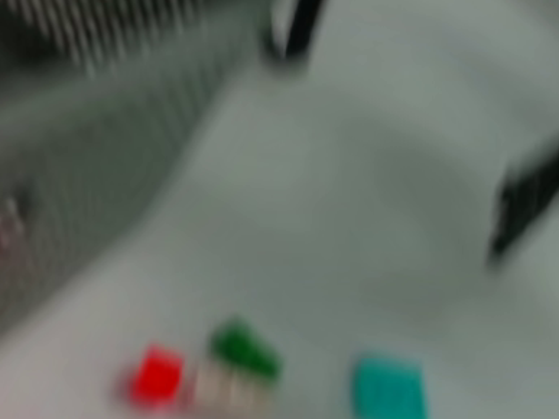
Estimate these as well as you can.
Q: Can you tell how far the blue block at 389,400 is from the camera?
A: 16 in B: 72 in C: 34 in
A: A
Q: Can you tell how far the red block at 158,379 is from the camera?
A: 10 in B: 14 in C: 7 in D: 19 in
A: B
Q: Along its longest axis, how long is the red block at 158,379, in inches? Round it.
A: 1 in
